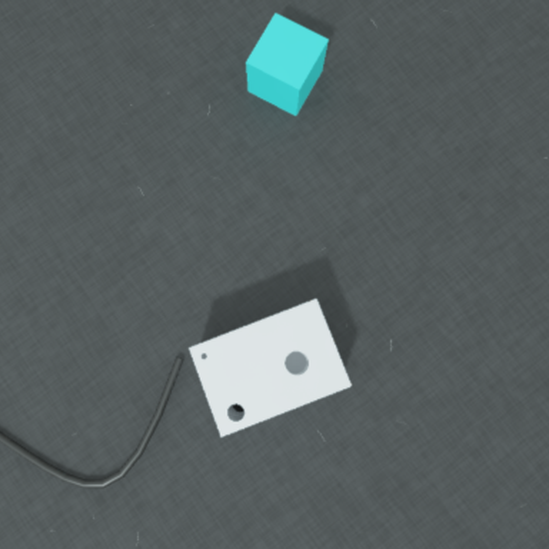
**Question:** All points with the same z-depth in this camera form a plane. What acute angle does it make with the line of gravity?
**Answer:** Approx. 82 deg.

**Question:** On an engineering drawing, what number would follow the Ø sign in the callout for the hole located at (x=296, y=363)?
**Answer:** Approx. 17 mm.

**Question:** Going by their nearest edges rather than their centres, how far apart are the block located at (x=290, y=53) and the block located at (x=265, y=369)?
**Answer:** Approx. 160 mm.

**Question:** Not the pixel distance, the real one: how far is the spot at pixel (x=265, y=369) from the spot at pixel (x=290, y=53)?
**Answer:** Approx. 239 mm.

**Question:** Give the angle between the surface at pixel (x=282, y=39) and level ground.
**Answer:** Approx. 0 deg.

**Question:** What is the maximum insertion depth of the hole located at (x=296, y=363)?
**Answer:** Approx. 24 mm.

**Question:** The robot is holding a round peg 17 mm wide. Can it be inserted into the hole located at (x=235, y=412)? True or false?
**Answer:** False.

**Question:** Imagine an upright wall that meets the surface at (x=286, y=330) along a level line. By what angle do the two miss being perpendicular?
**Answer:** Approx. 0 deg.

